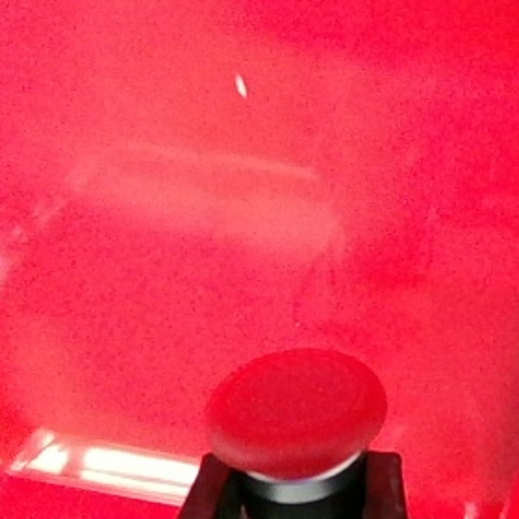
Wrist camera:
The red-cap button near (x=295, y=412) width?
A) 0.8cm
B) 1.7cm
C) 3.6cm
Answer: C
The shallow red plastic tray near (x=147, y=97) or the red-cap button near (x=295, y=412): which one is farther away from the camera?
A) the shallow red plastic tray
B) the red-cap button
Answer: A
